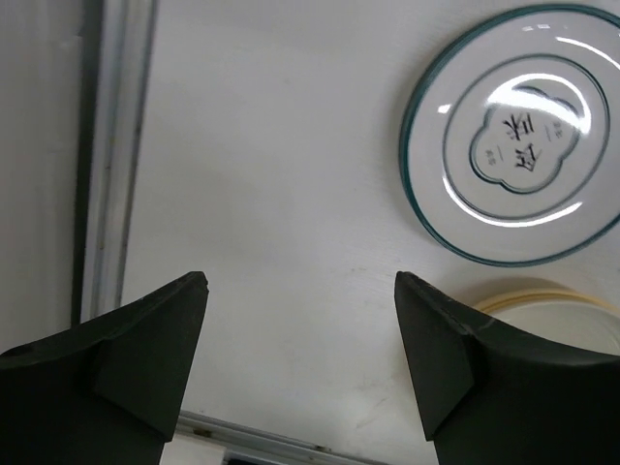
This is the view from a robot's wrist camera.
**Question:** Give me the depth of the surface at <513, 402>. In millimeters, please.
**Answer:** The depth is 61 mm.

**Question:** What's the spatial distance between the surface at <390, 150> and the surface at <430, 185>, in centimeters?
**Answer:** Roughly 4.1 cm.

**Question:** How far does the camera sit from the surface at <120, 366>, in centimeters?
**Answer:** About 8.5 cm from the camera.

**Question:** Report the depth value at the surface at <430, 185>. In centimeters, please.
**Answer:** Maybe 28.6 cm.

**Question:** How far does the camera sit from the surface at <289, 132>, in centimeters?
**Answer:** Roughly 29.4 cm.

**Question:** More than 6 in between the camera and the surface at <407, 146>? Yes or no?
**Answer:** Yes

